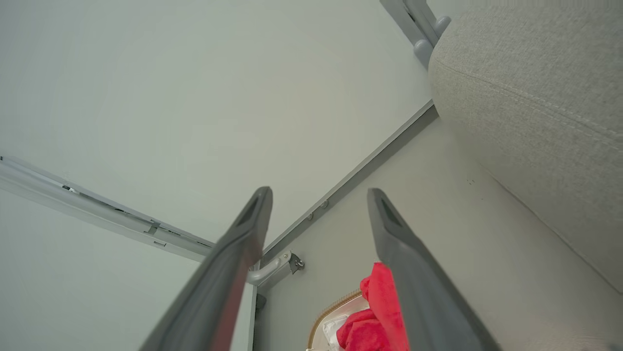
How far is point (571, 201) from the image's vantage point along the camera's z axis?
0.664ft

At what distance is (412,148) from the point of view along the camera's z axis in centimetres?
75.4

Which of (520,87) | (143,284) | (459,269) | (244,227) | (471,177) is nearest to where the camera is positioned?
(244,227)

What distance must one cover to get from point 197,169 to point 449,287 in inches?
31.08

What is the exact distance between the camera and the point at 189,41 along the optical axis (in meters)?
0.547

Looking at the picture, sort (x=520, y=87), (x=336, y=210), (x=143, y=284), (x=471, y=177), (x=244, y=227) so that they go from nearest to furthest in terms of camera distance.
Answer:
(x=244, y=227), (x=520, y=87), (x=471, y=177), (x=143, y=284), (x=336, y=210)

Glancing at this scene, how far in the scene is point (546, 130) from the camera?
201 mm

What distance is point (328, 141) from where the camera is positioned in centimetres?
73.4

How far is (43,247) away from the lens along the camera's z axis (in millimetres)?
554

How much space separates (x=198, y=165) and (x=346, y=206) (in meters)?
0.511

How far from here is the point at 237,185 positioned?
2.619 ft

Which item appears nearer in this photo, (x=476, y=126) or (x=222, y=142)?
(x=476, y=126)

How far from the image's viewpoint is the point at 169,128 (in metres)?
0.660

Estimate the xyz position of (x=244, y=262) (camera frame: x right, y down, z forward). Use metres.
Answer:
(-0.022, 0.029, 0.080)

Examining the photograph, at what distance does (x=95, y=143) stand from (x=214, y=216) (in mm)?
412

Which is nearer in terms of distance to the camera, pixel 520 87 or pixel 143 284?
pixel 520 87

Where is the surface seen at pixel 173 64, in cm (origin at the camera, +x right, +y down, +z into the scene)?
(-33.2, -26.7, 56.9)

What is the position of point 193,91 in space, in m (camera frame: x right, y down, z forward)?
(-0.302, -0.214, 0.611)

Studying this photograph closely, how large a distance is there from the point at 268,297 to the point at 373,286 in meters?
0.661

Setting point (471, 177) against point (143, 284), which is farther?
point (143, 284)

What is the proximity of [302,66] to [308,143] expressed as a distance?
0.727 feet

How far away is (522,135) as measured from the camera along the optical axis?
22.9 centimetres

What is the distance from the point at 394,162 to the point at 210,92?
0.584 meters
